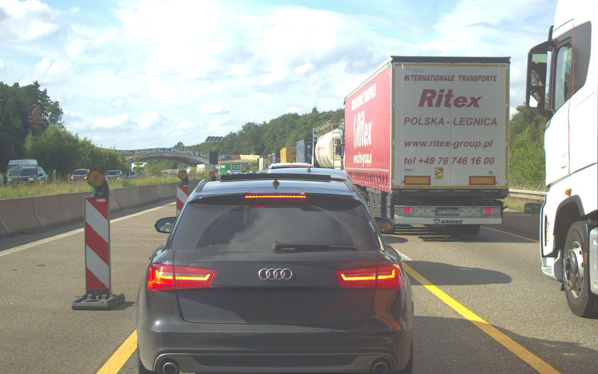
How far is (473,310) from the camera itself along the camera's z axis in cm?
1160

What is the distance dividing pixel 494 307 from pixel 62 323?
4784 millimetres

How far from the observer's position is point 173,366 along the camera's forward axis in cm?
641

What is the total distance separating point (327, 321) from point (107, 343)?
138 inches

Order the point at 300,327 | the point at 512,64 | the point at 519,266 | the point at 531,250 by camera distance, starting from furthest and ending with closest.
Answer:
1. the point at 512,64
2. the point at 531,250
3. the point at 519,266
4. the point at 300,327

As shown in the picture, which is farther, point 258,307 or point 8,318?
point 8,318

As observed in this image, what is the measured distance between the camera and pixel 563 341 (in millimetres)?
9607

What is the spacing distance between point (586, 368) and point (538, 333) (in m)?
1.87

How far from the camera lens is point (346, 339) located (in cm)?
641

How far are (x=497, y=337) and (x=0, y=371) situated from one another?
447 centimetres

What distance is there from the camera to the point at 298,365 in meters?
6.34

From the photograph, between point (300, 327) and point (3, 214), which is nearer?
point (300, 327)

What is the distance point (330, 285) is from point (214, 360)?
32.4 inches

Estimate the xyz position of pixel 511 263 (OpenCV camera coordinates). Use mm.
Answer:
(3580, 1330, 17834)

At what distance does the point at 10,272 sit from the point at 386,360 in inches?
410

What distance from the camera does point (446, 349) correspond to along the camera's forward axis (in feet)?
30.2

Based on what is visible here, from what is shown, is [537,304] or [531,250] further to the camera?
[531,250]

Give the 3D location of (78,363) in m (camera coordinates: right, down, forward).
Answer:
(-1.73, 1.42, 8.44)

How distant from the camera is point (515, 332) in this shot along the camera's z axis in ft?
33.4

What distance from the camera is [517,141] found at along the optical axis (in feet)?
74.5

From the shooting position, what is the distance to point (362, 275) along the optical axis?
6473 millimetres

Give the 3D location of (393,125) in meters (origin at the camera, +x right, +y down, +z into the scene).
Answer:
(2.16, -1.29, 24.01)

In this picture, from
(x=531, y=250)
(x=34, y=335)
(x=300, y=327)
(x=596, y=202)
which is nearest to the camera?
(x=300, y=327)
